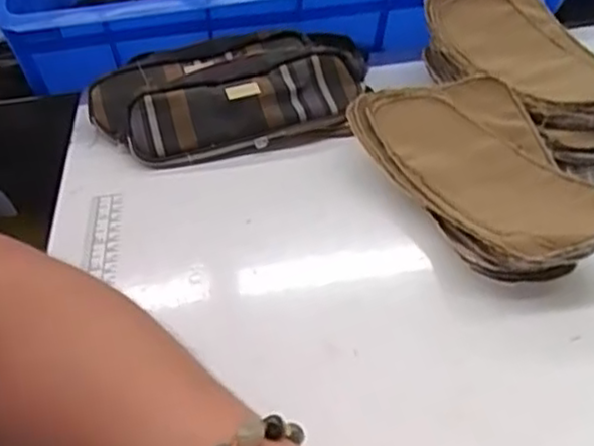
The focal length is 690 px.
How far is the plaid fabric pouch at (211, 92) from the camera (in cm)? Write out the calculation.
Edges: (90, 120), (367, 67)
True span ≈ 22.7 cm
Span in the image = √((367 − 90)² + (120 − 67)²) = 282 px
Distance from the camera = focal length × true span ÷ span in the image = 690 × 22.7 ÷ 282 = 55.5 cm
